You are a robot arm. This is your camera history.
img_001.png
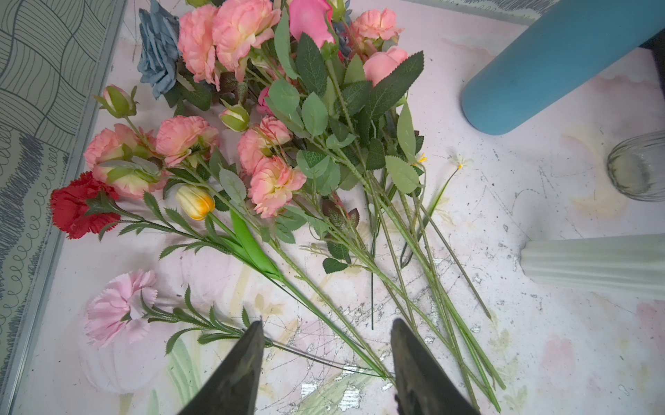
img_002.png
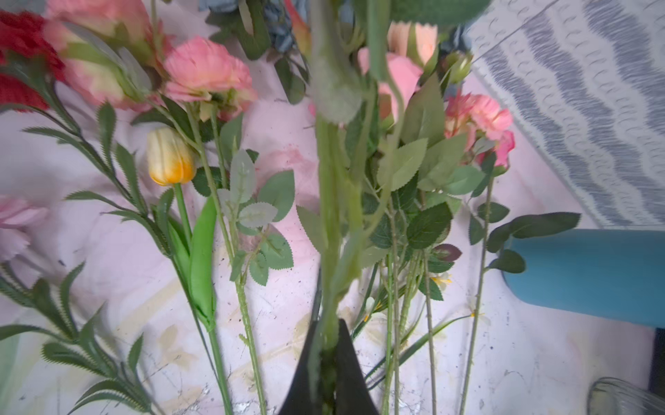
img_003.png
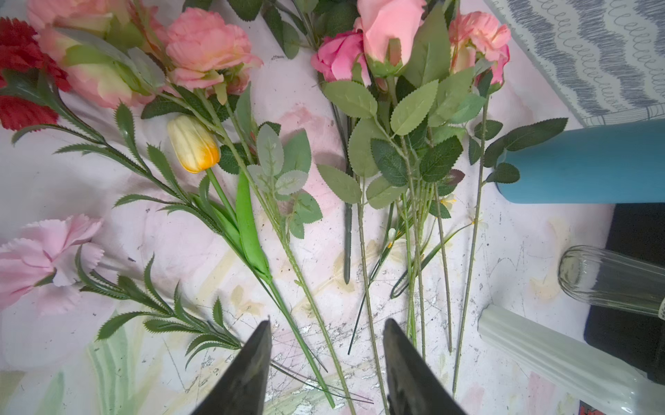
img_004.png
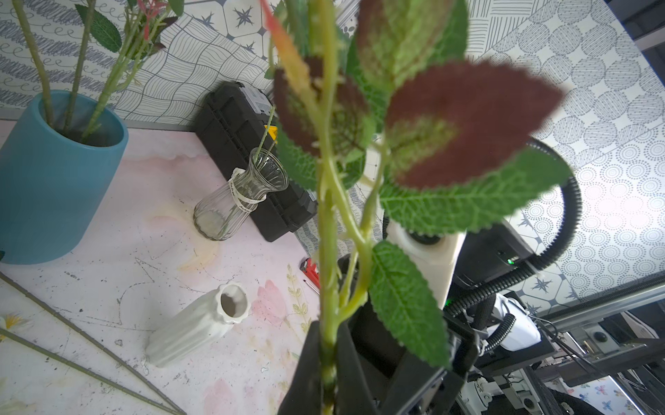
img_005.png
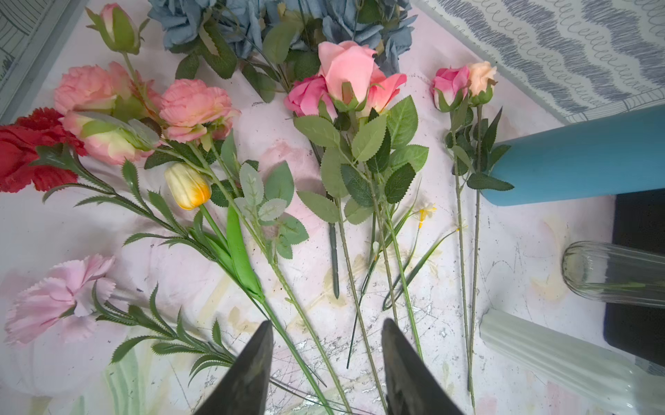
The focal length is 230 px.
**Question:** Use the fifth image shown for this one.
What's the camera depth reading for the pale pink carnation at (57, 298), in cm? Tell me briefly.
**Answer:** 17.7 cm, roughly.

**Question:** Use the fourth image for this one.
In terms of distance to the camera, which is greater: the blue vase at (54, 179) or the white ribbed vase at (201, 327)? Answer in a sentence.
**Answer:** I think the white ribbed vase.

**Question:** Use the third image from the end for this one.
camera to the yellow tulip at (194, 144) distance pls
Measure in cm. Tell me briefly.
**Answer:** About 18.5 cm from the camera.

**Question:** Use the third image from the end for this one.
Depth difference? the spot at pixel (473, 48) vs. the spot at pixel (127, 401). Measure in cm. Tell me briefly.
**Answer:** 3.9 cm.

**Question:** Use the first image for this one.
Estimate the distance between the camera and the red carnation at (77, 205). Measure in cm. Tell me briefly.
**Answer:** Maybe 23.9 cm.

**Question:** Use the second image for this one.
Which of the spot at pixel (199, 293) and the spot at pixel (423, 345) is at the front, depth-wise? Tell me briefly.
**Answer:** The spot at pixel (199, 293), it seems.

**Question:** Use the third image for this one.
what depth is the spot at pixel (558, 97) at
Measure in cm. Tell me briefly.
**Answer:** 43.2 cm.

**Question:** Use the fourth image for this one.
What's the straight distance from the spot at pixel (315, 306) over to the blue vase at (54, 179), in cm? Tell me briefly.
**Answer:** Straight line: 60.7 cm.

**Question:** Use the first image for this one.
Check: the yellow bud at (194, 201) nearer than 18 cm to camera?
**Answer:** no

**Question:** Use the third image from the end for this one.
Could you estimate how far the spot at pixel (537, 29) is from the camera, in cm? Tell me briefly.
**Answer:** About 38.4 cm from the camera.

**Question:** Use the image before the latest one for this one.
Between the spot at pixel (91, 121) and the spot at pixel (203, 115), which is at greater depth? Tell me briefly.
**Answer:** The spot at pixel (203, 115).

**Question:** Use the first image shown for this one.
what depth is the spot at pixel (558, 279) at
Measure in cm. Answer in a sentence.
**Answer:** It's about 29.7 cm away.

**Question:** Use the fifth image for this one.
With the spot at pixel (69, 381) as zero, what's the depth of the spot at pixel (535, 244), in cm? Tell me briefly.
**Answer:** 22.4 cm.

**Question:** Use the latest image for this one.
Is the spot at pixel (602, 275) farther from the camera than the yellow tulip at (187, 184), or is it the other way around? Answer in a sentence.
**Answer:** The spot at pixel (602, 275) is the more distant one.

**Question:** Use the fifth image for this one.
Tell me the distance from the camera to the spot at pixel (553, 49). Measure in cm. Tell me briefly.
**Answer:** Maybe 39.5 cm.

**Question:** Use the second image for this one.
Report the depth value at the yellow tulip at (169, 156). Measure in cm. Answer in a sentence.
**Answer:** I'd estimate 18.0 cm.

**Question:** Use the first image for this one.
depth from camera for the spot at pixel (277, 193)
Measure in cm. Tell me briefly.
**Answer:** Estimated at 25.4 cm.

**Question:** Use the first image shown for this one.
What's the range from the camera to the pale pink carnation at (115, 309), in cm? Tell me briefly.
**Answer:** Depth: 22.8 cm.

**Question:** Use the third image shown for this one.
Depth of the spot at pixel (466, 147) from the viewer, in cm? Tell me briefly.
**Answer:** Somewhere near 34.7 cm.

